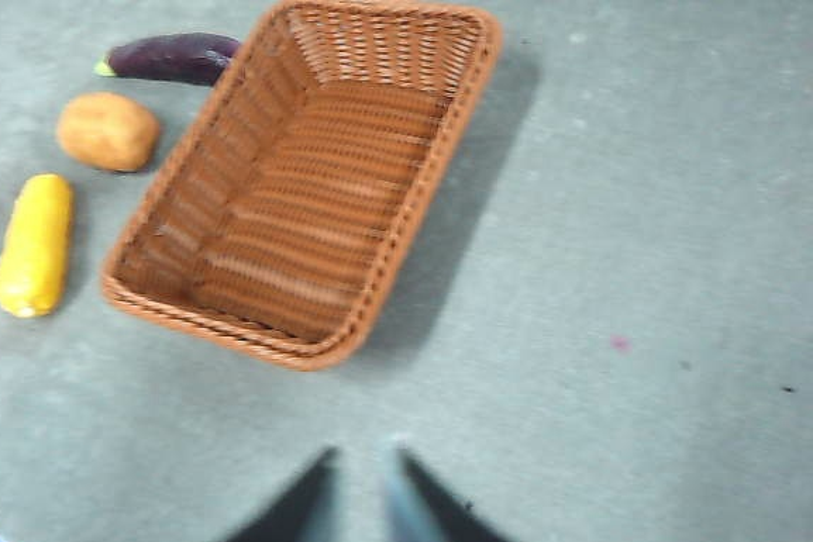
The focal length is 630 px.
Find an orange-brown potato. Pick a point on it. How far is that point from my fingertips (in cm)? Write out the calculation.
Where the fingertips would meet: at (372, 458), depth ≈ 13.4 cm
Orange-brown potato: at (109, 131), depth ≈ 50.2 cm
Ahead = object depth - fingertip depth = 50.2 - 13.4 = 36.8 cm
Right of the fingertips ≈ -20.7 cm
Down from the fingertips ≈ -18.7 cm
Total distance = √(ahead² + right² + down²) = √(36.8² + (-20.7)² + (-18.7)²) = 46.2 cm
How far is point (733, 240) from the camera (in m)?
0.39
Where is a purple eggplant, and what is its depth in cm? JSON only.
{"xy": [172, 55], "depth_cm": 54.8}
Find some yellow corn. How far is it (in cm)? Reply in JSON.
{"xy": [33, 242], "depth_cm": 47.7}
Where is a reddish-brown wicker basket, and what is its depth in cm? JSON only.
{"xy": [307, 182], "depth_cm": 47.7}
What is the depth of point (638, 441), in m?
0.35
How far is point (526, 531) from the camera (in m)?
0.35
